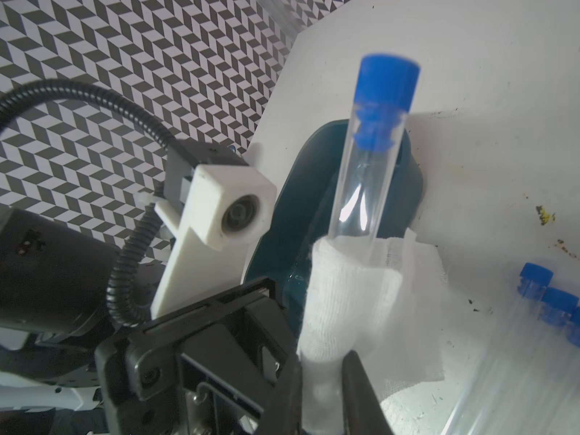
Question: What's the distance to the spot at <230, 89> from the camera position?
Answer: About 64.7 centimeters.

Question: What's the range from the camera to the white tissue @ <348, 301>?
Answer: About 8.0 centimeters.

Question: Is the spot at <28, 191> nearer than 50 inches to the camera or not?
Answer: Yep.

